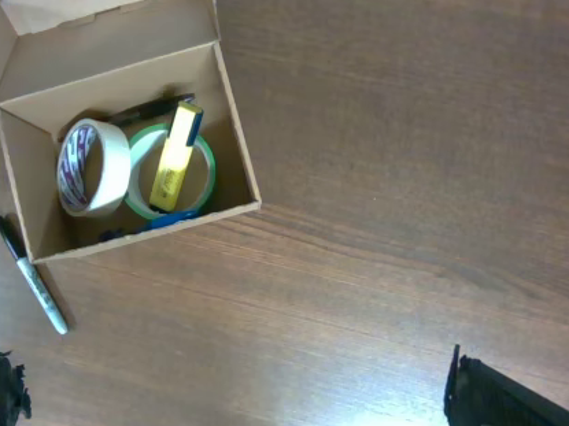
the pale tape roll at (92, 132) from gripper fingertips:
35.3 centimetres
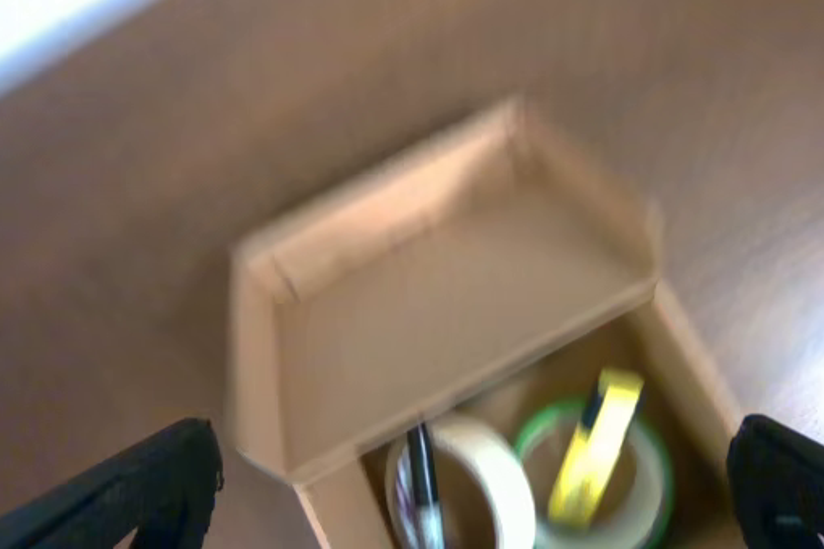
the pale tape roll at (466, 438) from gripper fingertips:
18.3 centimetres
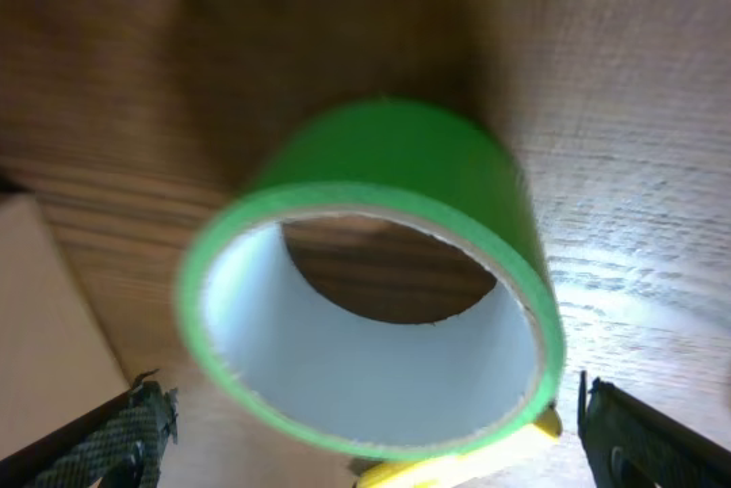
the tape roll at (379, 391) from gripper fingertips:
4.4 centimetres
